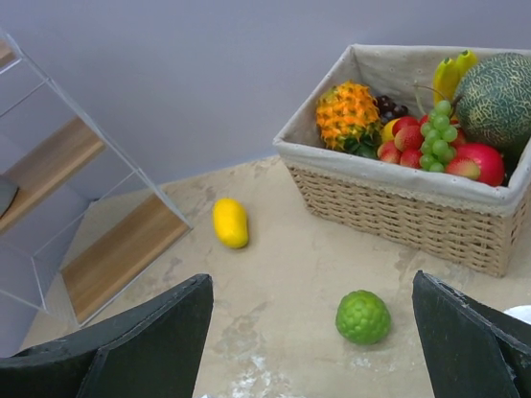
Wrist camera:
Measured at the fingertips, my distance to the basket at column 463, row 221 is 374 mm.
